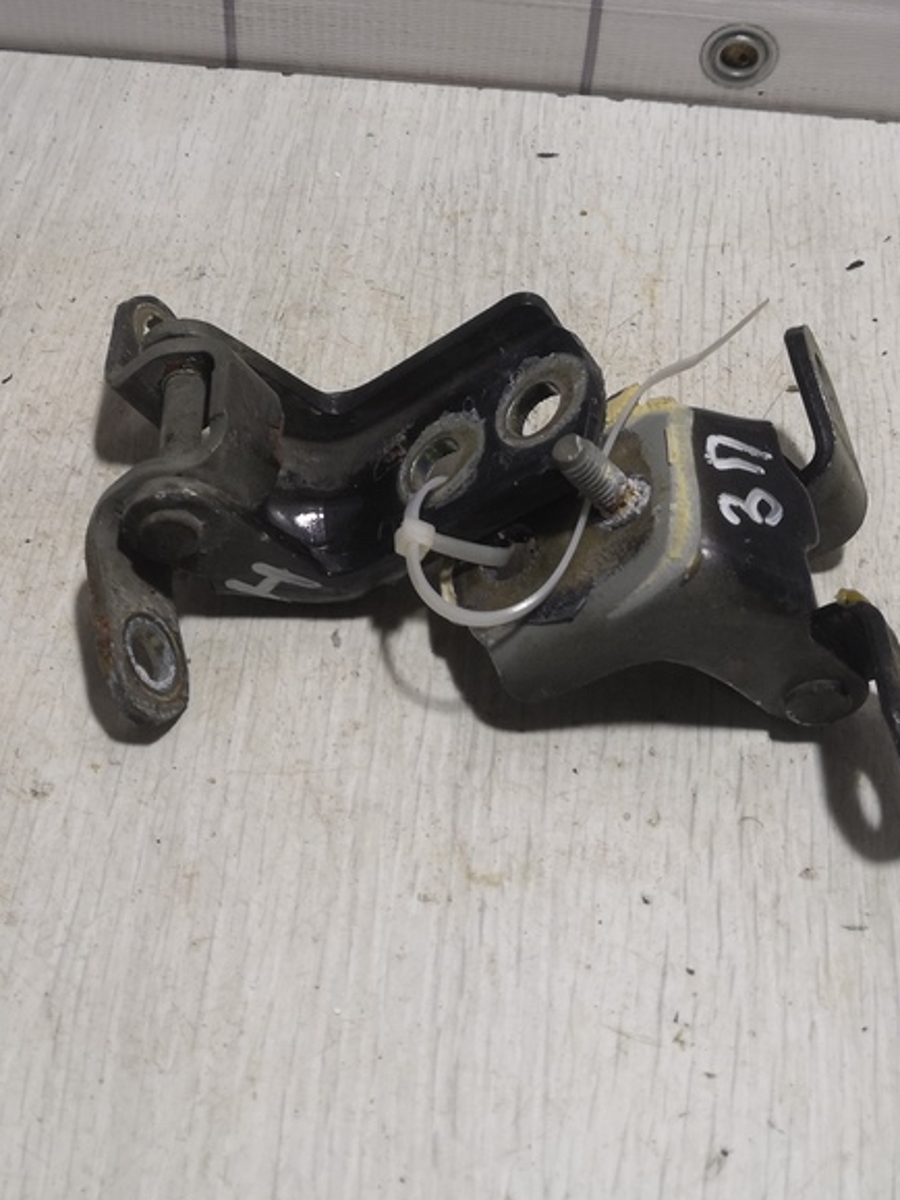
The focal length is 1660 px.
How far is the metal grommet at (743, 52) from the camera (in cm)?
49.5
